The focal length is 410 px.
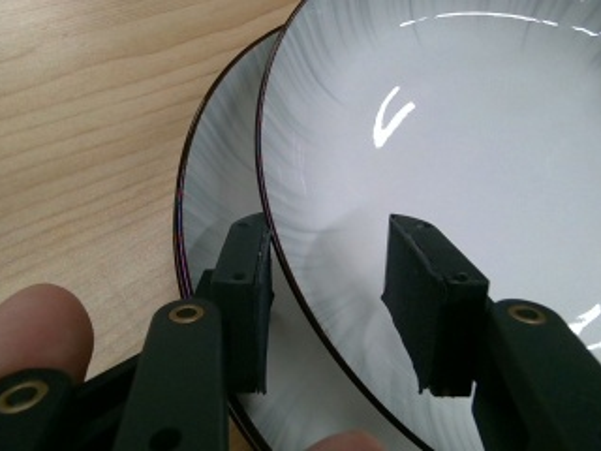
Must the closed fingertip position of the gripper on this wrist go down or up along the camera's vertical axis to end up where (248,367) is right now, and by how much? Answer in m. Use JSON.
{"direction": "down", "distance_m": 0.019}

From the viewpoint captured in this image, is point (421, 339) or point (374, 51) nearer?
point (421, 339)

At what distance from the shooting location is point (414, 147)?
0.159 m

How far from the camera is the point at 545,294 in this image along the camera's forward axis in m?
0.143

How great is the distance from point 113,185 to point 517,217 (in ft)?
0.491

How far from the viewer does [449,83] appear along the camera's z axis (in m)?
0.172

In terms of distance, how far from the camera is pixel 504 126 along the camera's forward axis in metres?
0.174

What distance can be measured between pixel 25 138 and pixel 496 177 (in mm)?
175

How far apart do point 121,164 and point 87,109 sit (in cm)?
2.6

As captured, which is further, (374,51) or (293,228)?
(374,51)

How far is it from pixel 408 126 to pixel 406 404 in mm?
106

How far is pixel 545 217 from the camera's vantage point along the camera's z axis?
16.2cm

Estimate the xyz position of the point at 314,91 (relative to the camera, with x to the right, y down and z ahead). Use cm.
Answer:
(0.5, -4.5, 13.7)

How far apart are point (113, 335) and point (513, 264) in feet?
0.440

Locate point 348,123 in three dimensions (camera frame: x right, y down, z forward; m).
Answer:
(0.017, -0.037, 0.148)

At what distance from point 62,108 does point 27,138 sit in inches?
0.67

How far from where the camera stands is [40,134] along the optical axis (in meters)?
0.139

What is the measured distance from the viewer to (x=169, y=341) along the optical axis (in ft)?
0.204

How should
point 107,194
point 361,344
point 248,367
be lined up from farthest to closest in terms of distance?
1. point 107,194
2. point 361,344
3. point 248,367

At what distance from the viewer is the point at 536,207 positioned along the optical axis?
163 mm

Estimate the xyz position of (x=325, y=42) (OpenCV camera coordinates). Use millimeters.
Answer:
(9, -62, 138)

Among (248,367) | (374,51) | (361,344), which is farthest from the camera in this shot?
(374,51)

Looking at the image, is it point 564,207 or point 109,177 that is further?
point 564,207

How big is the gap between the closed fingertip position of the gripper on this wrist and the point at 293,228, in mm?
12

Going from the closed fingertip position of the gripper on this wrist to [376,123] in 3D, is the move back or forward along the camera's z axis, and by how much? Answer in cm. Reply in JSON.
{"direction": "forward", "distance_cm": 4.2}

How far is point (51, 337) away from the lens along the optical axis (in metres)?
0.068

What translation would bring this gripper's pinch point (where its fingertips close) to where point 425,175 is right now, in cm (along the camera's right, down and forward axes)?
(3.9, -2.6, 4.0)
